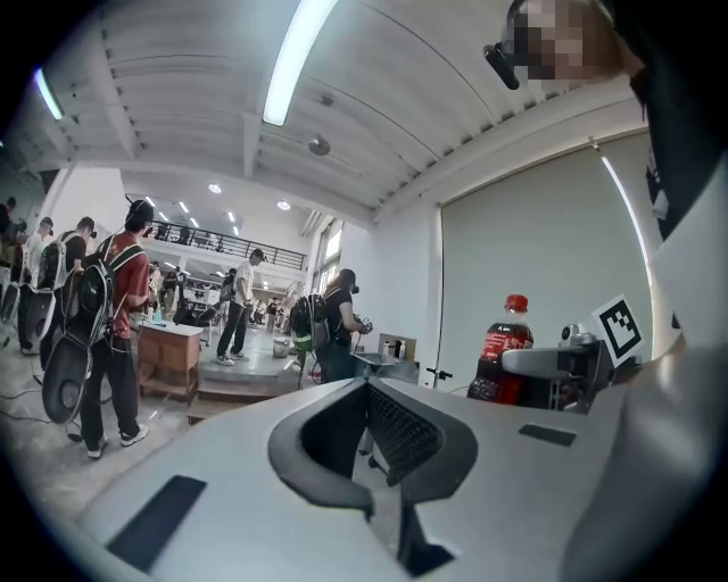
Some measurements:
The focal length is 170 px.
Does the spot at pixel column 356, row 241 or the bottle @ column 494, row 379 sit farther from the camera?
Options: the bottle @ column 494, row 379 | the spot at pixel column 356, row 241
the spot at pixel column 356, row 241
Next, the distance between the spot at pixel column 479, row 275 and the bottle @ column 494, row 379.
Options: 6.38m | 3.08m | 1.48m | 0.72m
1.48m
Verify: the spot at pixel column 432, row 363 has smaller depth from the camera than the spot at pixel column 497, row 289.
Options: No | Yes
No
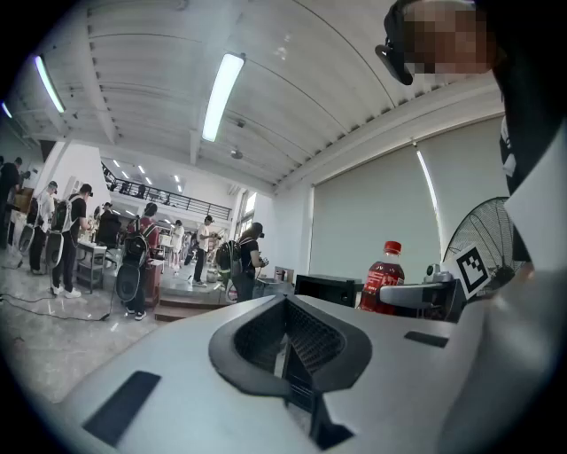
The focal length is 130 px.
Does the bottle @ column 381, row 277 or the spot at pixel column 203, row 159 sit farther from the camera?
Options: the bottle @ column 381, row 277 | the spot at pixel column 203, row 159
the spot at pixel column 203, row 159
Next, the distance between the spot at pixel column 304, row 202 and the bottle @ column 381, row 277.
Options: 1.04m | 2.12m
2.12m
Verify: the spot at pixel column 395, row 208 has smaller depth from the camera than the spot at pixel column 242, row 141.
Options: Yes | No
Yes
